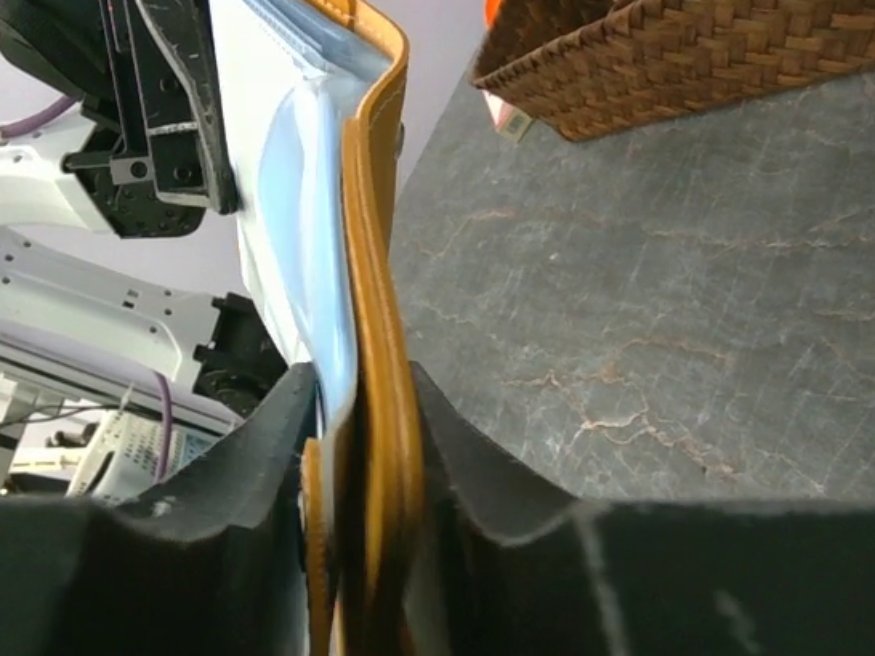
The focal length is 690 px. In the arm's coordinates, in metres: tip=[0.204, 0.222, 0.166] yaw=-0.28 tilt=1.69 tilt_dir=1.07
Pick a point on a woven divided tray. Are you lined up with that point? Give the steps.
Woven divided tray: at (680, 12)
Going straight down, the gripper lands at: (853, 576)
Gap right in the picture ≈ 0.088 m (as if seen from straight overhead; perspective puts the point's pixel left of the landing spot)
Gap up in the picture ≈ 0.171 m
Picture right, in the arm's axes = (cos(yaw), sin(yaw)) = (cos(-0.28), sin(-0.28)) = (0.961, -0.276)
Picture up, in the arm's axes = (-sin(yaw), cos(yaw)) = (0.276, 0.961)
Move = gap right × picture right + gap up × picture up = 0.088 × (0.961, -0.276) + 0.171 × (0.276, 0.961) = (0.132, 0.140) m
New position = tip + move = (0.204, 0.222) + (0.132, 0.140) = (0.336, 0.362) m
Length of the move = √(0.132² + 0.140²) = 0.192 m
Lined up (within 0.02 m)? 0.192 ≥ 0.02, so no
